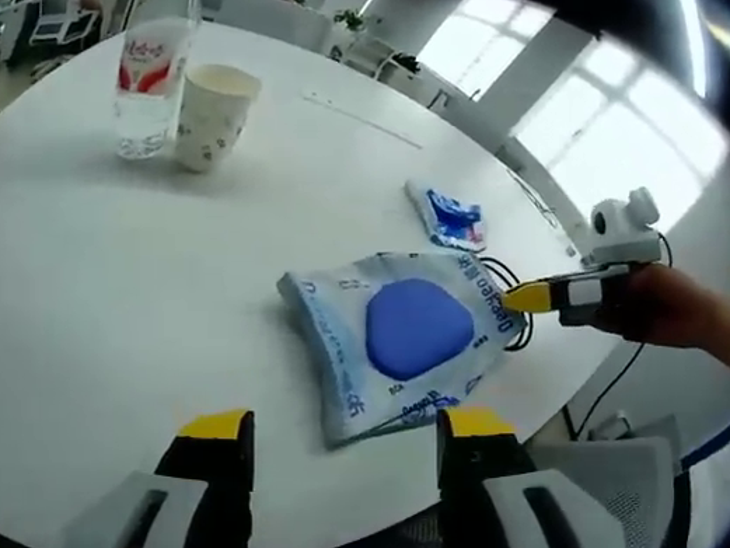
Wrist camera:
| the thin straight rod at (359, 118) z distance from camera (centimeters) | 51.3 |
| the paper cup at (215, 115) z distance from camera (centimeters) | 17.1 |
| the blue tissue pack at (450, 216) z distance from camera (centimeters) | 38.8 |
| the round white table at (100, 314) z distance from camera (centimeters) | 11.1 |
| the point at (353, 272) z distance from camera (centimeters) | 22.3 |
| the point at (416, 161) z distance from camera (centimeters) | 51.6 |
